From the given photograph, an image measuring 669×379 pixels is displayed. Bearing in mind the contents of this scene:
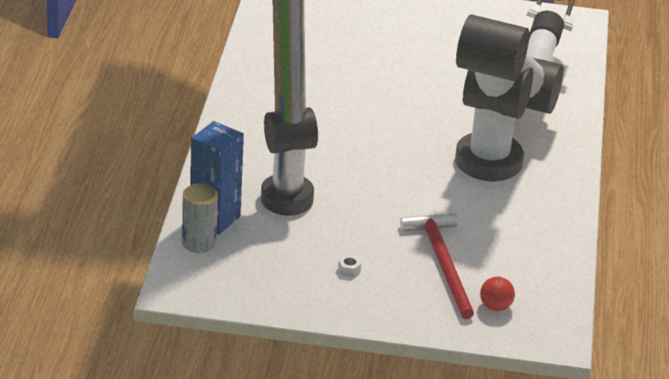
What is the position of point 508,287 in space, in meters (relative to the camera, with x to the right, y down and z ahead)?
(0.322, 0.180, 3.749)

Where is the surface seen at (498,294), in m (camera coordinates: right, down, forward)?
(0.303, 0.194, 3.738)

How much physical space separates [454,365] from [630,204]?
2.919ft

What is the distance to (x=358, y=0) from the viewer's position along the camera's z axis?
467.1 centimetres

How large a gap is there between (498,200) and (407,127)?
30.4cm

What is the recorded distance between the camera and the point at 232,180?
3882mm

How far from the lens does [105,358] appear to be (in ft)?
16.332

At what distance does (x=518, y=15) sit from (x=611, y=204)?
3.675ft

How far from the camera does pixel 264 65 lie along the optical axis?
14.509 feet

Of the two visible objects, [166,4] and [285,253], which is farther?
[166,4]

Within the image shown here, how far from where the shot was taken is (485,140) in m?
4.091

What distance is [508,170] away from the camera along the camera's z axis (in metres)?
4.105

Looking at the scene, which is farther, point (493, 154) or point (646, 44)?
point (646, 44)

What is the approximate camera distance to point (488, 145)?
4.097 m

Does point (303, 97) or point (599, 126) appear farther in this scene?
point (599, 126)

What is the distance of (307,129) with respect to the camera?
153.15 inches

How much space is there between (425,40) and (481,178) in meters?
0.542
